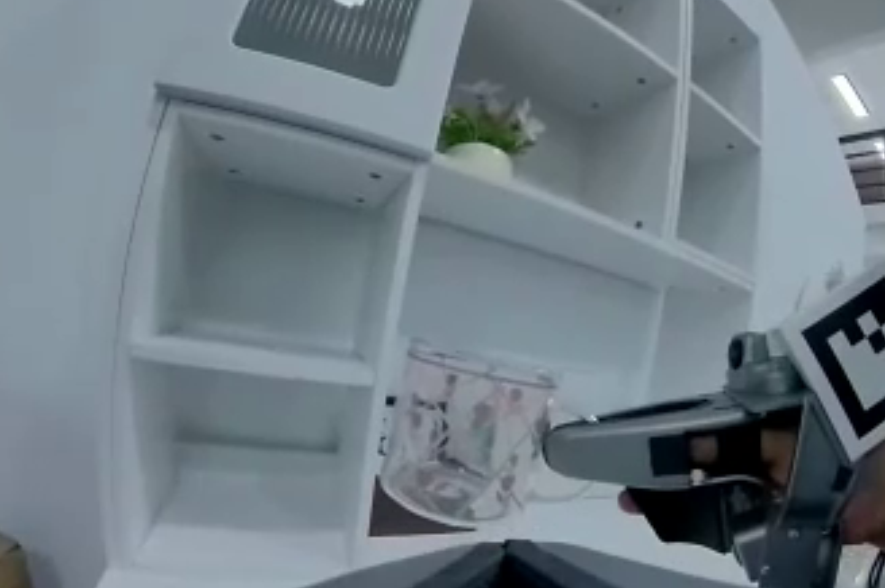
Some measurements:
> Could you estimate how far the cup at pixel (468, 435) is from the camera? Report lengths in centimetres. Just the number.
19.2
> Does a 20 cm opening suffice to grasp the cup at pixel (468, 435) across its width? (yes/no)
yes
